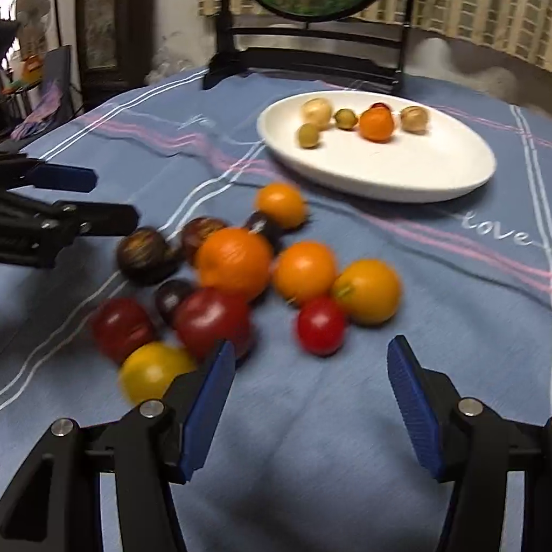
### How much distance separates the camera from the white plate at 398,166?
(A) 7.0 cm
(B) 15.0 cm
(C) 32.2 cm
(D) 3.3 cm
C

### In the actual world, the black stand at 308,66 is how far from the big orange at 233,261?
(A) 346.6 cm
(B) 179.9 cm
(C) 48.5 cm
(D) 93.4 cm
C

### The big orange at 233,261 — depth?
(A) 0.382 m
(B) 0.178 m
B

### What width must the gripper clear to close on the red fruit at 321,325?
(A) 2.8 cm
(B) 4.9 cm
A

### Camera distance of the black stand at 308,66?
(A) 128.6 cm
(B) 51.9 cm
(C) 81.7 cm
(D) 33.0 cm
B

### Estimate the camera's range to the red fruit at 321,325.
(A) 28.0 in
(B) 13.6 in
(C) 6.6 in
C

